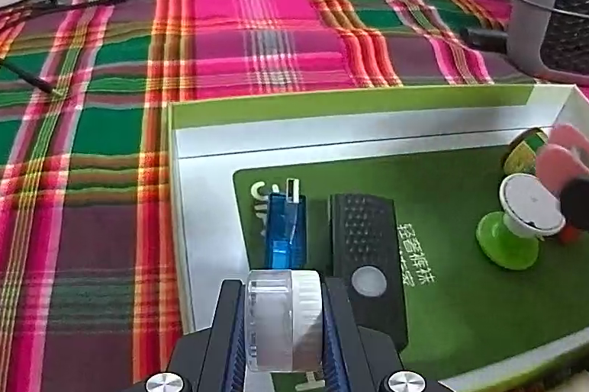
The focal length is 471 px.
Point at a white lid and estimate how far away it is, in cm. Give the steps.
Location: (307, 321)
Opposite edges: (307, 270), (307, 372)
Size in pixels = 372 − 270 = 102 px
Real size ≈ 2.6 cm
Depth = focal length × real size / size in pixels = 471 × 2.6 / 102 = 12.0 cm
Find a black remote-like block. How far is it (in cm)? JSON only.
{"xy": [365, 257], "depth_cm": 16.7}
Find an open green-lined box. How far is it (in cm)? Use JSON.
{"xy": [202, 142], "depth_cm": 22.1}
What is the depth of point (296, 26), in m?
0.33
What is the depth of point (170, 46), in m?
0.29
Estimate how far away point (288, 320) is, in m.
0.11
